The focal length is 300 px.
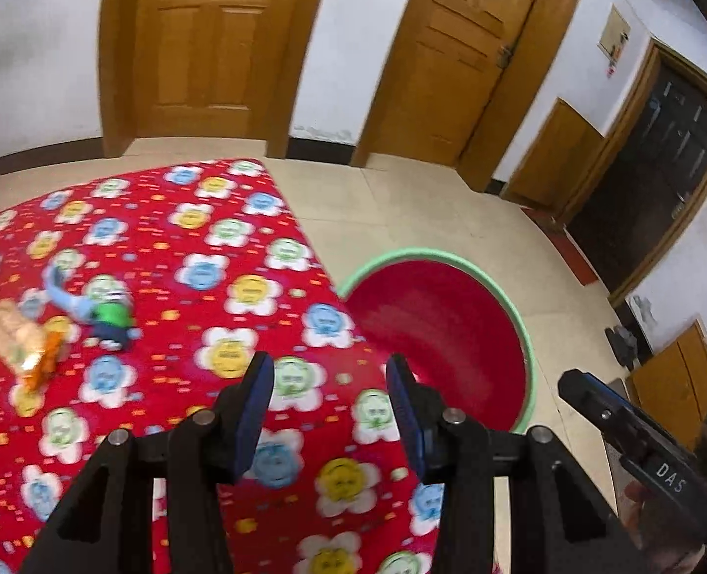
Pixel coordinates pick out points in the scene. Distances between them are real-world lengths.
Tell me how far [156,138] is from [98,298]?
1625mm

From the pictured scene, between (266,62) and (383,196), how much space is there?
90.7 cm

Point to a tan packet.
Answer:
(12,333)

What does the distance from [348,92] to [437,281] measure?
123.4 cm

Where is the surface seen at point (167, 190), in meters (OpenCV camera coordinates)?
(-0.191, -0.100, 0.260)

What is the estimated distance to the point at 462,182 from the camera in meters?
1.897

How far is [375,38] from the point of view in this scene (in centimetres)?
100.2

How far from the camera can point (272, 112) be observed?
122.7 cm

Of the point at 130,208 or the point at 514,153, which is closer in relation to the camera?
the point at 130,208

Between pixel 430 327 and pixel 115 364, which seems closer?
pixel 115 364

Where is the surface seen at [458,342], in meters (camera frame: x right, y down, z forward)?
(0.152, 0.079, 0.415)

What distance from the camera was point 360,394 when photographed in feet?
0.624

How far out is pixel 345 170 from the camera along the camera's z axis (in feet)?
4.955

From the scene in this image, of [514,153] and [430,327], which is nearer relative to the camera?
[430,327]

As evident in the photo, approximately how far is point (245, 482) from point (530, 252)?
74.29 inches

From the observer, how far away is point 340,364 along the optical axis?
0.200 metres

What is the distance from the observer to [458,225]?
1.505m

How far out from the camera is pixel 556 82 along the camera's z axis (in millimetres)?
1227
